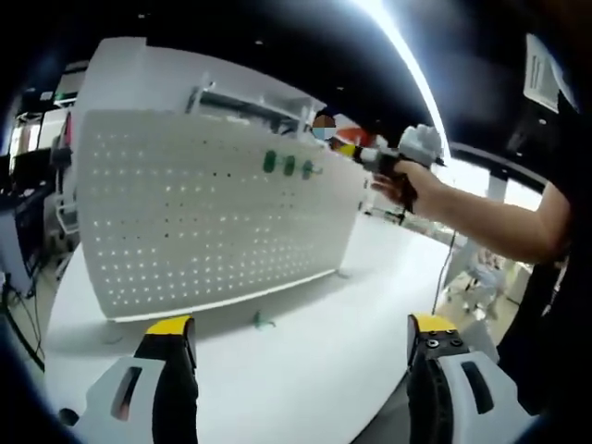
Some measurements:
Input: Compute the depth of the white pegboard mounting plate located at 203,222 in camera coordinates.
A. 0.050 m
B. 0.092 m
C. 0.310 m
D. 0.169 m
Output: C
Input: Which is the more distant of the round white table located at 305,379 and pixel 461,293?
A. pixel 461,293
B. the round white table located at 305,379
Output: A
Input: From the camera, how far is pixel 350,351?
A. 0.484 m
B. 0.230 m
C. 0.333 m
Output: C
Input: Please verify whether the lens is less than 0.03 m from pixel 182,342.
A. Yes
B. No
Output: B
